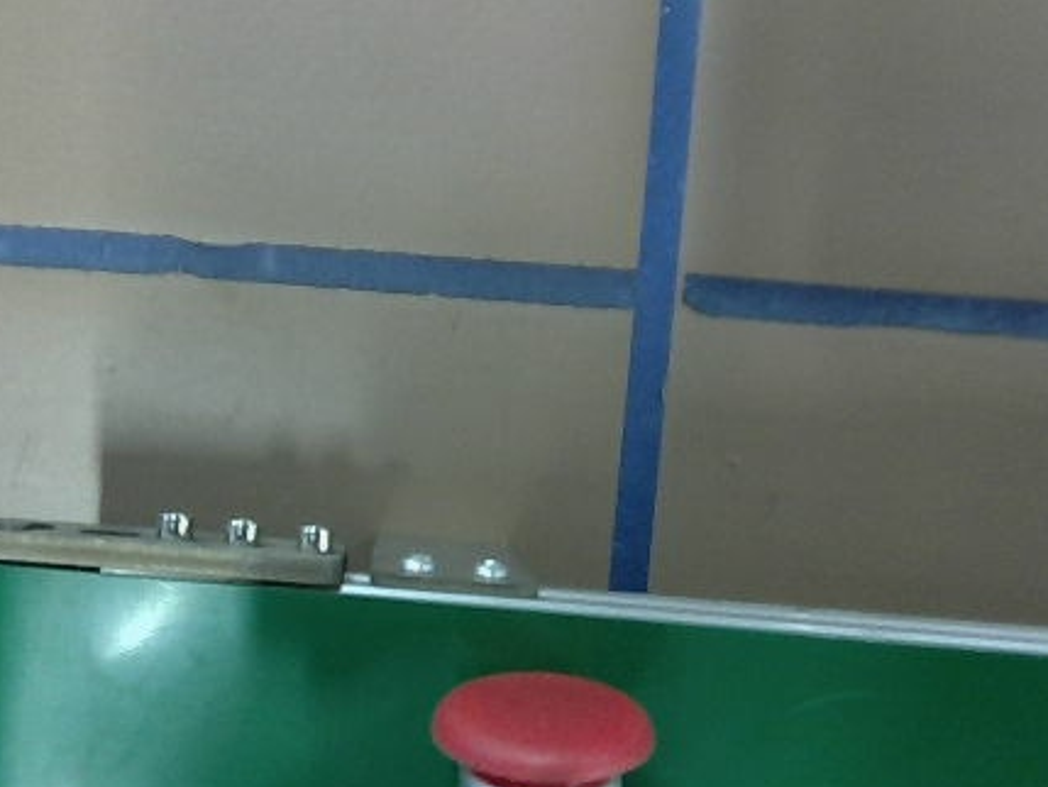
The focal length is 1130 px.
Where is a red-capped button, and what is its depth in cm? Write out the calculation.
Pixel: (538, 734)
Edges: (433, 734), (653, 734)
Apparent span = 653 − 433 = 220 px
Actual span ≈ 4.4 cm
Depth = focal length × actual span / apparent span = 1130 × 4.4 / 220 = 22.6 cm
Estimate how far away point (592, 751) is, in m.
0.221
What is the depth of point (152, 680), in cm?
22.9
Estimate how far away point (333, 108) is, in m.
0.288
